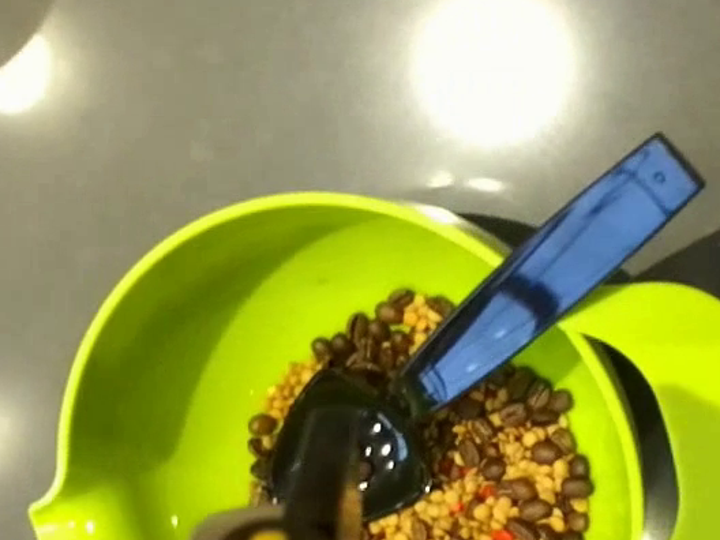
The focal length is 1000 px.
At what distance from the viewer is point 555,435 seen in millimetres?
328

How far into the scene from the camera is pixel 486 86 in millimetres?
356

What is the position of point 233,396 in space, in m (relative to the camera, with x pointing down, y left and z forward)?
(0.048, 0.047, 0.378)

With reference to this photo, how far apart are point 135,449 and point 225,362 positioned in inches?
1.75

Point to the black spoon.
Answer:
[536,299]

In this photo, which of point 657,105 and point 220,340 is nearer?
point 657,105

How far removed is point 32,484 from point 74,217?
123 millimetres

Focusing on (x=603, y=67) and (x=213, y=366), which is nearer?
(x=603, y=67)

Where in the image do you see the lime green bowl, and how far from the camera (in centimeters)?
[195, 311], 36.0 centimeters

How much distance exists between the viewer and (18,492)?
457 millimetres

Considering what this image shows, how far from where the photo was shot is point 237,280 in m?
0.359

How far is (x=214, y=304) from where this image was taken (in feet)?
1.190

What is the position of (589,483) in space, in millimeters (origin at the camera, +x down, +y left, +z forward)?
(71, -77, 325)

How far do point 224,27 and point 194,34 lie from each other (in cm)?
1.3

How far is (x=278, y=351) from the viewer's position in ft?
1.234

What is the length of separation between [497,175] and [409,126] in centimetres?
3.7

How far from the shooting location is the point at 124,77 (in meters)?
0.412

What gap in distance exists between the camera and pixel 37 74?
427 mm

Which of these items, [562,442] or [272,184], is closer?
[562,442]
